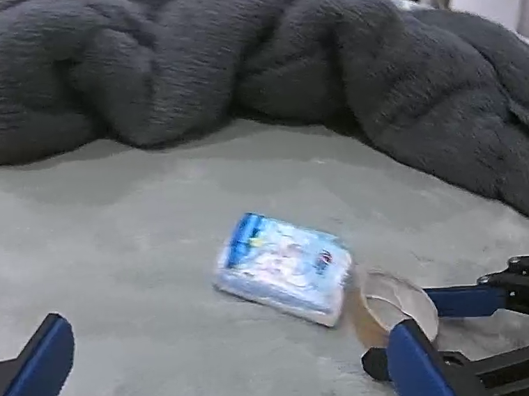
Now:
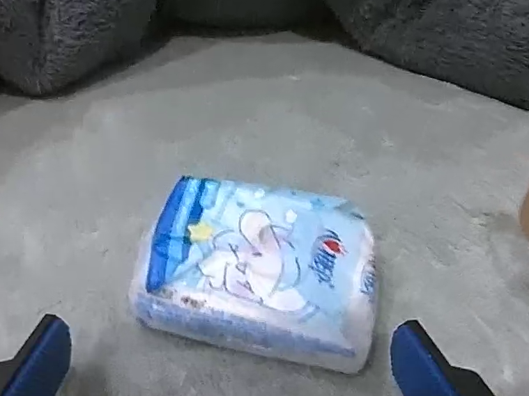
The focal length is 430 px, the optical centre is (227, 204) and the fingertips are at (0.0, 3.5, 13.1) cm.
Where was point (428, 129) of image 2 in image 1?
[408, 207]
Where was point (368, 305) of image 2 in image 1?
[340, 290]
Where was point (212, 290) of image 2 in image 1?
[260, 270]
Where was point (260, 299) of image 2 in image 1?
[284, 277]
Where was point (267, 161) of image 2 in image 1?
[295, 213]
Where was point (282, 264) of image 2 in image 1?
[298, 262]
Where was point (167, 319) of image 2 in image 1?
[233, 283]
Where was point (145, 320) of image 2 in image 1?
[218, 284]
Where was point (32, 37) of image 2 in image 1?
[142, 104]
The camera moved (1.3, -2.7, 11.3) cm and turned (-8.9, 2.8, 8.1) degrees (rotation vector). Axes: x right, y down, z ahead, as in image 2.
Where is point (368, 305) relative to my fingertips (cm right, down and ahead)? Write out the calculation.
Same point in image 1: (340, 290)
Lens distortion: small
Without the rotation = (340, 290) rotated by (8.9, -2.8, -8.1) degrees = (322, 207)
Parallax in y = 207 - 305 = -98 px
Pixels from centre = 207 - 204 = 3 px
Depth = (focal length × move down - pixels from centre × move ahead) / parallax = (430 × (-2.7) - 3 × 11.3) / (-98) = (-1161 - 33.9) / (-98) = -1194.9 / (-98) = 12.2 cm
Right of the camera ≈ 4.2 cm
Down from the camera ≈ 3.0 cm
From the fingertips = (right, down, depth) - fingertips = (4.2, 3.0, 12.2) - (0.0, 3.5, 13.1) = (4.2, -0.5, -0.9) cm
Between the fingers? maybe
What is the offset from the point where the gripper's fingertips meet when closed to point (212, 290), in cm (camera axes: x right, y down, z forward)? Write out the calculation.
Same point in image 1: (260, 270)
Lens distortion: small
Without the rotation = (260, 270) rotated by (8.9, -2.8, -8.1) degrees = (243, 199)
Parallax in y = 199 - 290 = -91 px
Pixels from centre = 199 - 204 = -5 px
Depth = (focal length × move down - pixels from centre × move ahead) / parallax = (430 × (-2.7) - (-5) × 11.3) / (-91) = (-1161 - (-56.5)) / (-91) = -1104.5 / (-91) = 12.1 cm
Right of the camera = (x - centre x) × depth / focal length = (212 - 227) × 12.1 / 430 = -0.4 cm
Down from the camera = (y - centre y) × depth / focal length = (290 - 204) × 12.1 / 430 = 2.4 cm
From the fingertips = (right, down, depth) - fingertips = (-0.4, 2.4, 12.1) - (0.0, 3.5, 13.1) = (-0.4, -1.1, -1.0) cm
Between the fingers? maybe
